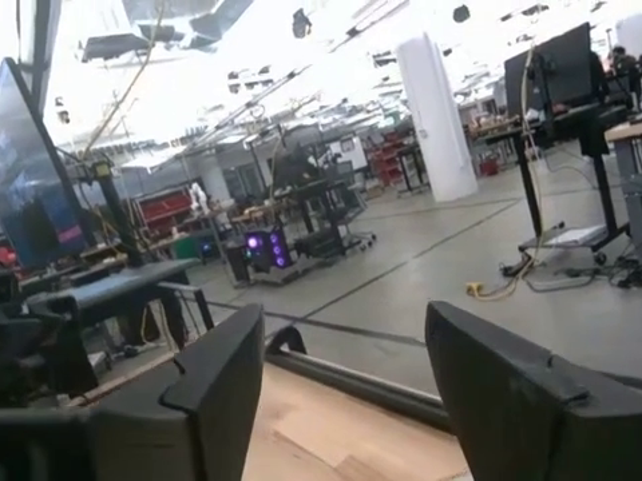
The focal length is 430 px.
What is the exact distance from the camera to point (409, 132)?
6.17m

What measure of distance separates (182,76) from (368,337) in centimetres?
407.7

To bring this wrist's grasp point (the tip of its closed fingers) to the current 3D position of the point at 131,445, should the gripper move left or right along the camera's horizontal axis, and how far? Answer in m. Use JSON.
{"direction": "left", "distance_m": 0.025}

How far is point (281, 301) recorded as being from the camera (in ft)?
14.07

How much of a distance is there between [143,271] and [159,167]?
445.8 cm

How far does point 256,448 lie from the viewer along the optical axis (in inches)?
19.20

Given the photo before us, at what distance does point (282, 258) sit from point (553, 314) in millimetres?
3076

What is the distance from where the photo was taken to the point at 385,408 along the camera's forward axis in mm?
492

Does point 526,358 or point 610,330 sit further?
point 610,330

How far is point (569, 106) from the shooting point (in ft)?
9.21

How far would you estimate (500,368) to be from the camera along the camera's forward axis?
0.07 m

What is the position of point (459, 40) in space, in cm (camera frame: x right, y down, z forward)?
(171.7, -249.0, 546.8)

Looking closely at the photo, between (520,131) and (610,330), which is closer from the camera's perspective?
(610,330)

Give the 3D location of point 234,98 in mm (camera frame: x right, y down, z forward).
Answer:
(-1111, -1826, 5532)

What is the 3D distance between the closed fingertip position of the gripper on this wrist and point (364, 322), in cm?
310.2

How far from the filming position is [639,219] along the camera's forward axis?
8.591 ft

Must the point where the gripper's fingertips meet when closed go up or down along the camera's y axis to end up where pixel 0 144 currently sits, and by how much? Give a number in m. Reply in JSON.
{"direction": "up", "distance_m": 0.266}

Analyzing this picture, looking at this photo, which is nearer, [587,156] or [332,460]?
[332,460]

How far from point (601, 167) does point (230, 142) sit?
4063mm

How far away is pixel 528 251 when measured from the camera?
3.31m

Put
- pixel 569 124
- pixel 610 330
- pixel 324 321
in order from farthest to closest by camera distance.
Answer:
pixel 324 321
pixel 569 124
pixel 610 330

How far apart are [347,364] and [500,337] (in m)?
2.63

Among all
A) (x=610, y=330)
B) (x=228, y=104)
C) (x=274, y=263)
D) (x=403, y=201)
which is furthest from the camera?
(x=403, y=201)

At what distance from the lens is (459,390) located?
0.09 metres

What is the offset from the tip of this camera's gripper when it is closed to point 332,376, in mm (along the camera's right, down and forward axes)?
(8, 161, 468)

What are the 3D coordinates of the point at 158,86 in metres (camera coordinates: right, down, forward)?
(-1.968, -1.867, 5.164)

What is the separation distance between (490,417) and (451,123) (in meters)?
5.91
